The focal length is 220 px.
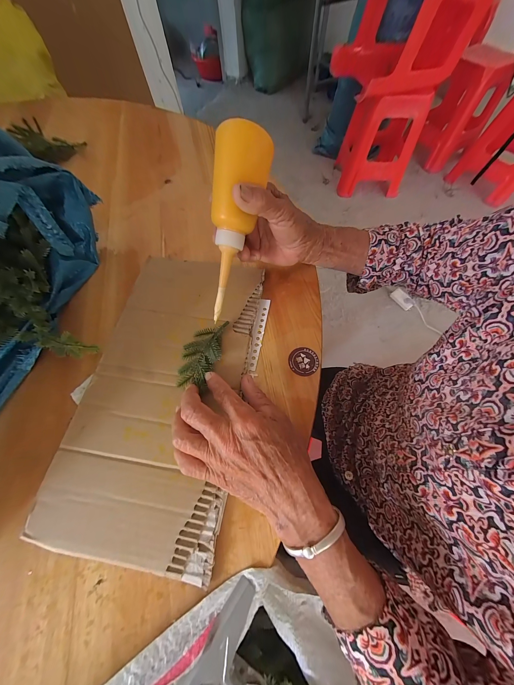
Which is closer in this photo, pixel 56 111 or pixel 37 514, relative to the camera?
pixel 37 514

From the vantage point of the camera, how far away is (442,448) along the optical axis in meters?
0.190

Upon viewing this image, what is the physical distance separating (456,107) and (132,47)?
212.4cm

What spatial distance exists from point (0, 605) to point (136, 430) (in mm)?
158

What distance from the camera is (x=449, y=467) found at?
0.180 metres

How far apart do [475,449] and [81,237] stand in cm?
47.0

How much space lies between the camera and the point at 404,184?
4.360 feet

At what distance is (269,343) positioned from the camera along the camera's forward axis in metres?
0.269

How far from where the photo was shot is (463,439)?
17.3cm

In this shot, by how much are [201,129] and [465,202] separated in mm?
1543

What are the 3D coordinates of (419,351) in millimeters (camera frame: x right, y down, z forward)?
(725, 40, 1003)

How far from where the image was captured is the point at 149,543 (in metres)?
0.191

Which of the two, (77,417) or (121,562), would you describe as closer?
(121,562)

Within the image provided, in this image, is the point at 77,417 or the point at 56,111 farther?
the point at 56,111

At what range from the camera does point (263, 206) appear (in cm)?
21.0

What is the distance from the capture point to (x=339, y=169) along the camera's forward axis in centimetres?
135.9

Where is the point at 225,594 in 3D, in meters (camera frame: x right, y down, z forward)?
(-0.025, 0.202, 0.180)

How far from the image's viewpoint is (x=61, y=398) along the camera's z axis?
0.251m

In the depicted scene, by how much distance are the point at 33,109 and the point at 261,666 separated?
1.114 m

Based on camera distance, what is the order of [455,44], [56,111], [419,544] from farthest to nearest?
[455,44], [56,111], [419,544]

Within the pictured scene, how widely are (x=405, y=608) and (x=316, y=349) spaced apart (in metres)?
0.216

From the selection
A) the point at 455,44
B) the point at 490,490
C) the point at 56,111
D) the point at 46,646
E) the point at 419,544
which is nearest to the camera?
the point at 490,490

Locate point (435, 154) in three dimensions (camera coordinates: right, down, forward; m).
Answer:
(0.994, -1.047, 1.254)
